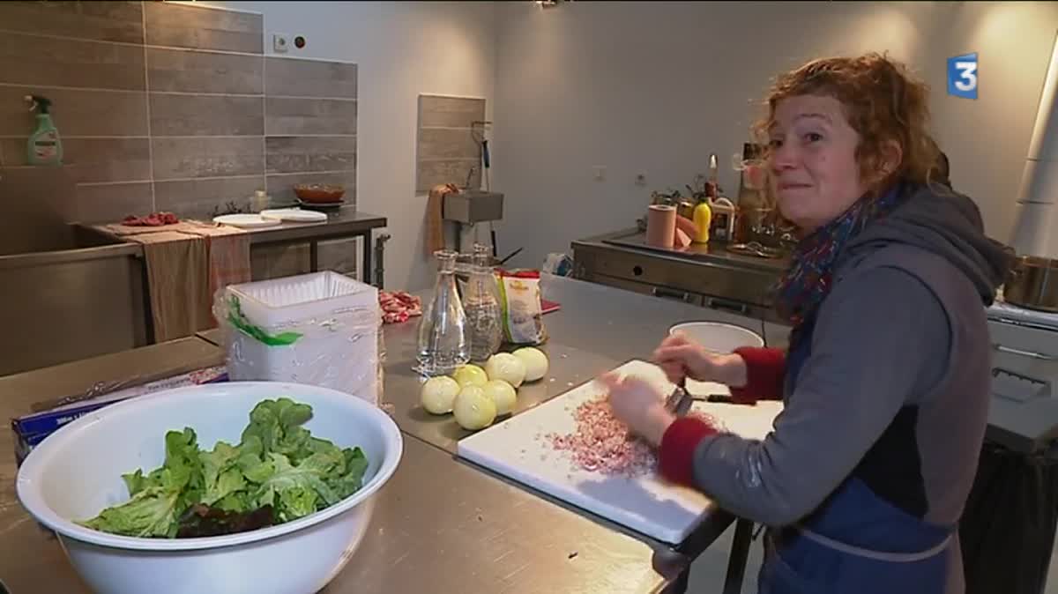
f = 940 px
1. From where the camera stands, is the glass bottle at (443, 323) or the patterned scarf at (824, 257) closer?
It's the patterned scarf.
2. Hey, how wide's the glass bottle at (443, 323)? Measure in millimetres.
Just about 93mm.
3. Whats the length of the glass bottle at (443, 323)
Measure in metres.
Looks like 0.245m.
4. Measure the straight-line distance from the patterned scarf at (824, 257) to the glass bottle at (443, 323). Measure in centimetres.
Best guess: 79.2cm.
